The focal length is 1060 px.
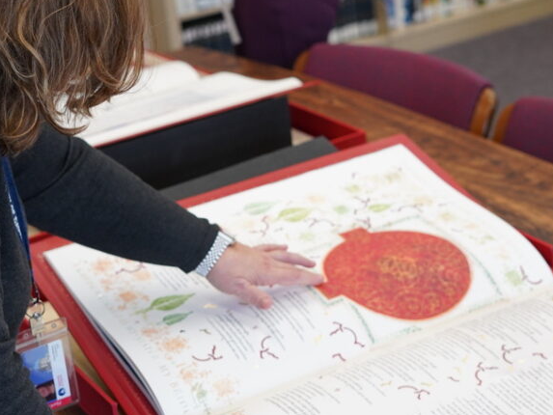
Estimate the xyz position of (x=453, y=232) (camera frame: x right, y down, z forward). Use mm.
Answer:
(226, 31, 1376)

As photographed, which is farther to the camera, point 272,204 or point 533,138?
point 533,138

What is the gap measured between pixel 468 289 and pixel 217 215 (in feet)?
1.25

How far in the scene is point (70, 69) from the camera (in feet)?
2.91

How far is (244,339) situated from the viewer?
1.19 meters

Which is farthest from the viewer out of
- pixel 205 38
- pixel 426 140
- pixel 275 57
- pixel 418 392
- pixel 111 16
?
pixel 205 38

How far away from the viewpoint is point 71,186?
122cm

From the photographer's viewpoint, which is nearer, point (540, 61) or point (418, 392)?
point (418, 392)

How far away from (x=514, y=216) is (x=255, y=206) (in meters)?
0.37

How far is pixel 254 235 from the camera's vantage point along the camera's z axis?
55.8 inches

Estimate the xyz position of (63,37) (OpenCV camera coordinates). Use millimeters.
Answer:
(-177, -141, 866)

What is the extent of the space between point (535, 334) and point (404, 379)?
0.54 feet

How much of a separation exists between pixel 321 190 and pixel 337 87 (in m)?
0.64

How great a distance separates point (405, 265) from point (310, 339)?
0.19 meters

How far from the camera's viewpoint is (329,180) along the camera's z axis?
153cm

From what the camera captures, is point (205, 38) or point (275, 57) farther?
point (205, 38)

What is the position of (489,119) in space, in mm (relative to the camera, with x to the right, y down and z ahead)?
(392, -163, 1974)

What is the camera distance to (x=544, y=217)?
4.92 feet

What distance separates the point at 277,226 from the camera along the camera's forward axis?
4.70ft

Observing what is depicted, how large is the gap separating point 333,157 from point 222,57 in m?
0.94

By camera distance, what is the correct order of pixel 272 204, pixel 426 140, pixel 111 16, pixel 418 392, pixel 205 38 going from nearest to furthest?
pixel 111 16
pixel 418 392
pixel 272 204
pixel 426 140
pixel 205 38

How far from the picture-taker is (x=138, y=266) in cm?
136

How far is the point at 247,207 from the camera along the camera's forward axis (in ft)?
4.88
